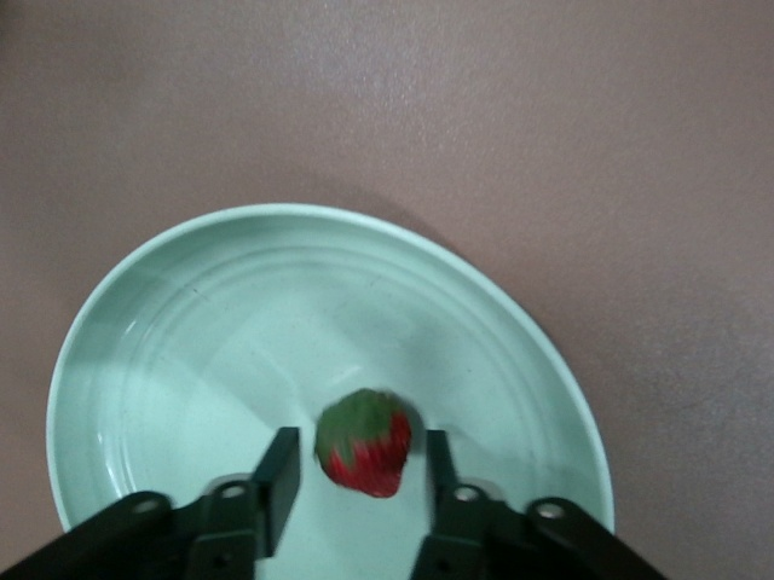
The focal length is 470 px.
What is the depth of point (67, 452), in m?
0.178
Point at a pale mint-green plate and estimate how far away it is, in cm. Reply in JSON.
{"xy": [250, 314], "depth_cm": 17.2}
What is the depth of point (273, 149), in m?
0.164
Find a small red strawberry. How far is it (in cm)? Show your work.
Pixel: (364, 431)
Opposite edges: (350, 486), (374, 390)
Size in pixels = √((374 − 350)² + (486 − 390)²) = 99 px
Actual size ≈ 3.2 cm
Depth = focal length × actual size / size in pixels = 470 × 3.2 / 99 = 15.2 cm
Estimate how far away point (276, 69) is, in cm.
15.9
